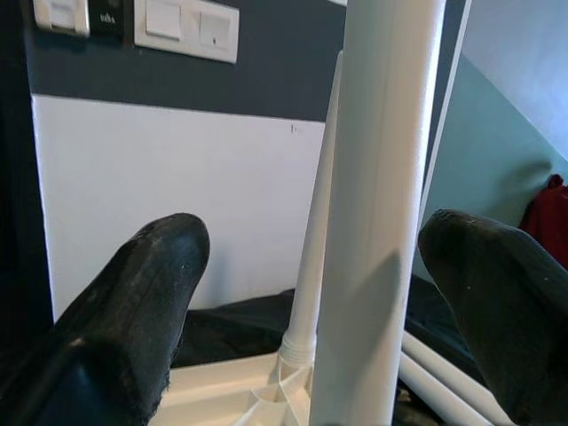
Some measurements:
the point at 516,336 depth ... 6.6 cm
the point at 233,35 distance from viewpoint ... 55.3 cm
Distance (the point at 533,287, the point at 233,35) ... 58.5 cm
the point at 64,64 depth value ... 45.5 cm
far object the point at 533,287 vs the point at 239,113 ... The point at 239,113
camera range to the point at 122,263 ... 6.8 cm
